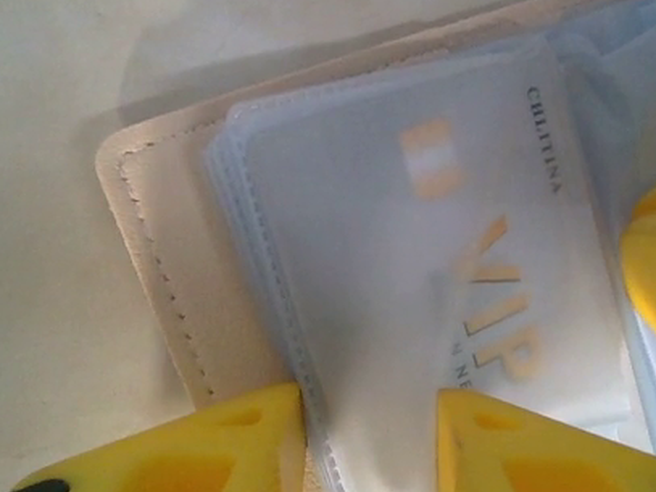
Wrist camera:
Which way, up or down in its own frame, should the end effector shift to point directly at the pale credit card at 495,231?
up
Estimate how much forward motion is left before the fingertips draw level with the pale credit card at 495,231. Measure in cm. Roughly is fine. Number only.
2
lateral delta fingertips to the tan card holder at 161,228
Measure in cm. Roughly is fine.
3 to the left
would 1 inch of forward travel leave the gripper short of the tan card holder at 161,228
No
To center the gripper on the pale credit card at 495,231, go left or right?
right
